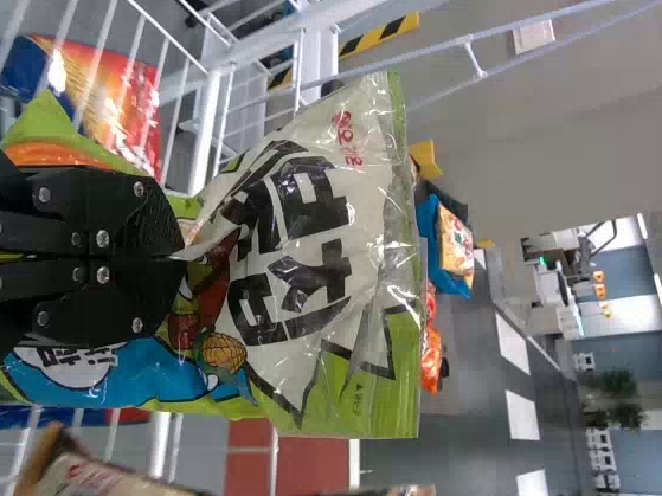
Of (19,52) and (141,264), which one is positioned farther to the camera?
(19,52)

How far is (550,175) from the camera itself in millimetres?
1578

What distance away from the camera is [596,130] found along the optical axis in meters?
1.381

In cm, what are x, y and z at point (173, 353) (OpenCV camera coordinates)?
(-7.3, 4.9, 21.6)

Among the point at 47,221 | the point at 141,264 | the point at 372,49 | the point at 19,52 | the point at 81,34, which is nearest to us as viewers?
the point at 47,221

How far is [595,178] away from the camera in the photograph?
1576 millimetres

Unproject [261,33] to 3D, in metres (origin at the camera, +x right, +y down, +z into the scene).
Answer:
(-0.059, -0.183, 0.399)

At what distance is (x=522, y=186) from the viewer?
1642 millimetres

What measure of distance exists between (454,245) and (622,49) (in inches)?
28.74

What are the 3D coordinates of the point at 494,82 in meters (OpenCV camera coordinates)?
(0.517, -0.526, 1.465)

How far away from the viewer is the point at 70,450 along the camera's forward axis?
0.765 ft

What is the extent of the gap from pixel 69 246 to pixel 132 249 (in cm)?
2.9

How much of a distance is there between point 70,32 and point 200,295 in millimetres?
1560

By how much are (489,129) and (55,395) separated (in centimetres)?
145.8

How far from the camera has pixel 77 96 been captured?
0.336m

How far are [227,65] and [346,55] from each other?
1647mm

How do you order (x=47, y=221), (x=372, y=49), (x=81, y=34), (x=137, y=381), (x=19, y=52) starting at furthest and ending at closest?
(x=372, y=49) > (x=81, y=34) > (x=19, y=52) > (x=137, y=381) > (x=47, y=221)

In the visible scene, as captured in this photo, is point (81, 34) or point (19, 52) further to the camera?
point (81, 34)

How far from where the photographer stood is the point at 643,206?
1705mm

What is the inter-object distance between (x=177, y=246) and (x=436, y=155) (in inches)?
57.68

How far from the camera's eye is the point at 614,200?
1679mm

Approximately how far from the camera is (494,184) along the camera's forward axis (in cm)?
164.5

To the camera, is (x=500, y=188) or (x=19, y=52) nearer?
(x=19, y=52)
